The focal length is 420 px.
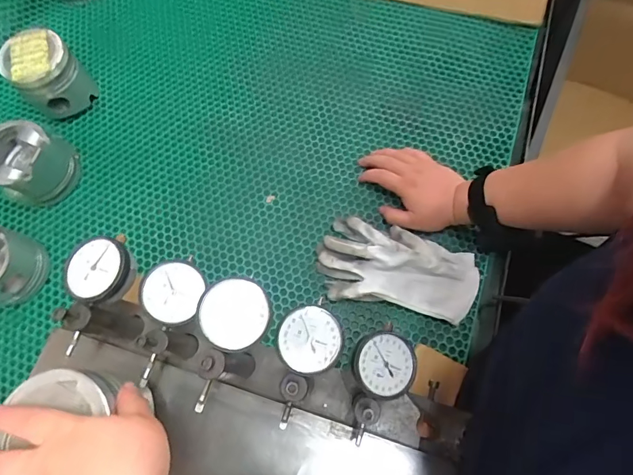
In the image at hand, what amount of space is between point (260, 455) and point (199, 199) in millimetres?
374

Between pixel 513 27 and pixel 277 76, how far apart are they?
0.473m

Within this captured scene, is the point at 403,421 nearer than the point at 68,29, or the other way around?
the point at 403,421

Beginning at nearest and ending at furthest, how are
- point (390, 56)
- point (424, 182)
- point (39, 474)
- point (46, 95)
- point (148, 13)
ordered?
1. point (39, 474)
2. point (424, 182)
3. point (46, 95)
4. point (390, 56)
5. point (148, 13)

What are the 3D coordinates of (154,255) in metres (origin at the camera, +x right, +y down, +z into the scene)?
(-0.229, 0.026, 0.591)

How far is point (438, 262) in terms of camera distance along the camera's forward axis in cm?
55.5

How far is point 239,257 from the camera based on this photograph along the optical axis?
58.7 centimetres

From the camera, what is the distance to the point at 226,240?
1.963 feet

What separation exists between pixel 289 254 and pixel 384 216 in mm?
146

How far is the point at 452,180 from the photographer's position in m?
0.579

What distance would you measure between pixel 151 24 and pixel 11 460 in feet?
2.707

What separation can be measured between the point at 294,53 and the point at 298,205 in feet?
1.010

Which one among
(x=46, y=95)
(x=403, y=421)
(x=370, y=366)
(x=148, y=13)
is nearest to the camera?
(x=370, y=366)

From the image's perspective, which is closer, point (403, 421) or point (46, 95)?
point (403, 421)

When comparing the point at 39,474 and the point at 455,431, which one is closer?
the point at 39,474

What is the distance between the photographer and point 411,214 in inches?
22.28

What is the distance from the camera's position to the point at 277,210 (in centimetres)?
61.3

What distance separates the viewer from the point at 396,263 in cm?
54.3

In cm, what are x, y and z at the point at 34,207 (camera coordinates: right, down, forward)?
(-42.2, -4.5, 62.2)

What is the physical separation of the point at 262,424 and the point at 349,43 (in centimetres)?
67.0

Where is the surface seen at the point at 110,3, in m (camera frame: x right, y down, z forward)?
(-0.394, -0.449, 0.797)

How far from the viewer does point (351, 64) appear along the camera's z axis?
747 millimetres

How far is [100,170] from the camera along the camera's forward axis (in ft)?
2.124
